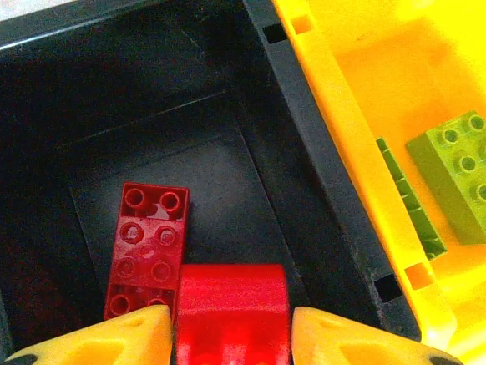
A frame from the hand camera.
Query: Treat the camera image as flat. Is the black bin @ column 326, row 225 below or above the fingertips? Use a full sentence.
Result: The black bin @ column 326, row 225 appears above the fingertips in the camera image.
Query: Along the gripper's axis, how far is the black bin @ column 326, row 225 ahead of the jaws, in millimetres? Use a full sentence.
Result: In the pointing direction, the distance still to close between the jaws and the black bin @ column 326, row 225 is 27 millimetres.
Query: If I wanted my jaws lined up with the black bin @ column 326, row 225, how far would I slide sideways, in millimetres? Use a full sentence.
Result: In the left-right direction, the black bin @ column 326, row 225 is displaced from the claw by 32 millimetres right.
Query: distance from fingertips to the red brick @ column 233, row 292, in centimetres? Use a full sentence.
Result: Distance from the claw tips to the red brick @ column 233, row 292 is estimated at 1.6 centimetres.
